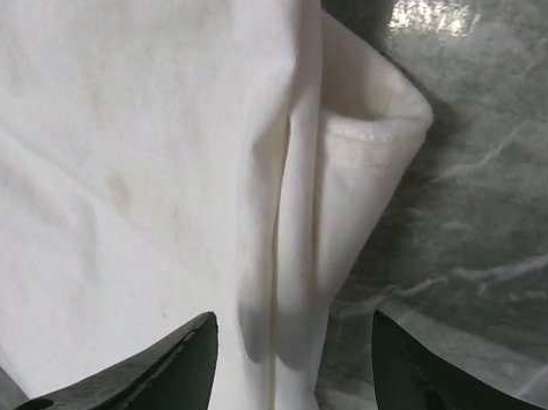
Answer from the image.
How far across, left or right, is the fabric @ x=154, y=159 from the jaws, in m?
0.047 metres left.

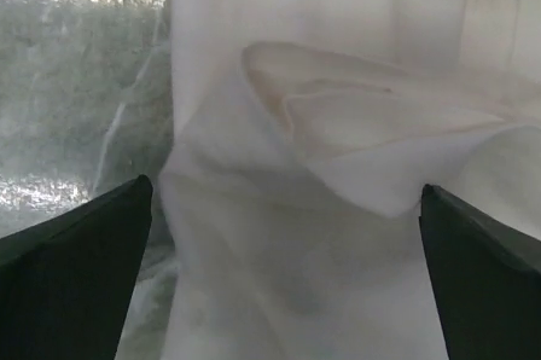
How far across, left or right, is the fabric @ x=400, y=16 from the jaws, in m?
0.042 metres right.

